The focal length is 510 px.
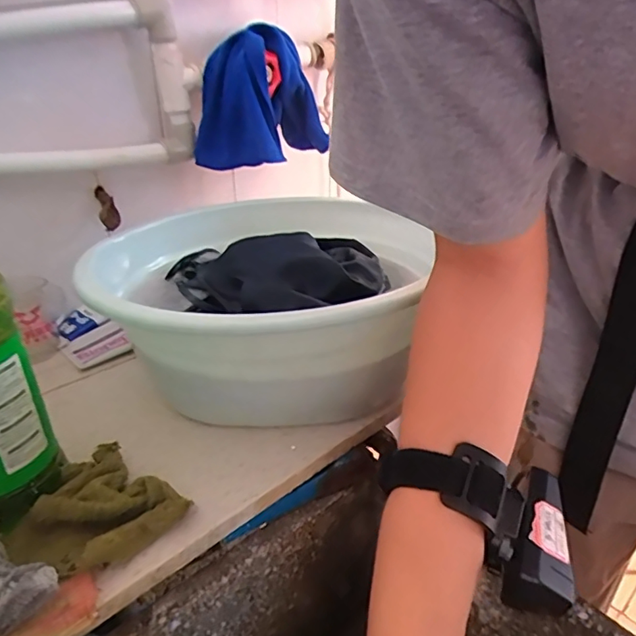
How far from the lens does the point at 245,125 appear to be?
63.2 centimetres

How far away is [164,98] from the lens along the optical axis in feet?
2.063

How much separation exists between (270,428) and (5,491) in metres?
0.202

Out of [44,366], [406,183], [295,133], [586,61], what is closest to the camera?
[586,61]

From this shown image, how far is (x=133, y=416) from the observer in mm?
485

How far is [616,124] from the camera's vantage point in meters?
0.228

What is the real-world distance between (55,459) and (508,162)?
1.210ft

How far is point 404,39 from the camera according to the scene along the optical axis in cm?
22.3

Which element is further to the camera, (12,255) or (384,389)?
(12,255)

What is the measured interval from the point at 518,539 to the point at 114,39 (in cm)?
81.4

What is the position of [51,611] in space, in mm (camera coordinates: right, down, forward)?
(-154, 170, 296)

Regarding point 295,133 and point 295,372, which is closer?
point 295,372

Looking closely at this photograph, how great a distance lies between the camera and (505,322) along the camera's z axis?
296mm

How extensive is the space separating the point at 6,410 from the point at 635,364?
415 millimetres

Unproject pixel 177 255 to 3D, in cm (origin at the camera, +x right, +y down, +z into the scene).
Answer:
(-16.5, -7.4, 60.1)

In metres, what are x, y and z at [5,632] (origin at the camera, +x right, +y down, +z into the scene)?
(-0.173, 0.174, 0.284)

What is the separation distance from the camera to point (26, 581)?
0.934 ft

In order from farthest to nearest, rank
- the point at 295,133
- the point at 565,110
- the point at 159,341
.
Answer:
the point at 295,133
the point at 159,341
the point at 565,110

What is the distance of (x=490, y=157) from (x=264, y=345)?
0.193 meters

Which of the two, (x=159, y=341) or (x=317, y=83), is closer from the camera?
(x=159, y=341)

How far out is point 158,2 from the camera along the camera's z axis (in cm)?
57.0

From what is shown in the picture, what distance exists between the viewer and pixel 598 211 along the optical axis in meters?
0.346

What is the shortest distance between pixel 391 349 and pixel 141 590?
9.78 inches
